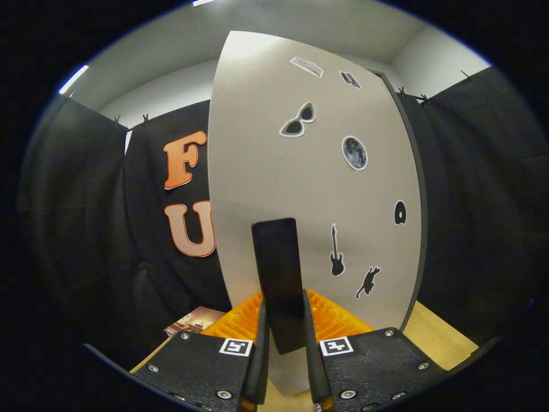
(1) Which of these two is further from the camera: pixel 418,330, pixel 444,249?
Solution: pixel 444,249
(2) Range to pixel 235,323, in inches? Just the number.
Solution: 3.6
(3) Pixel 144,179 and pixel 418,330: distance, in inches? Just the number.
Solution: 59.6
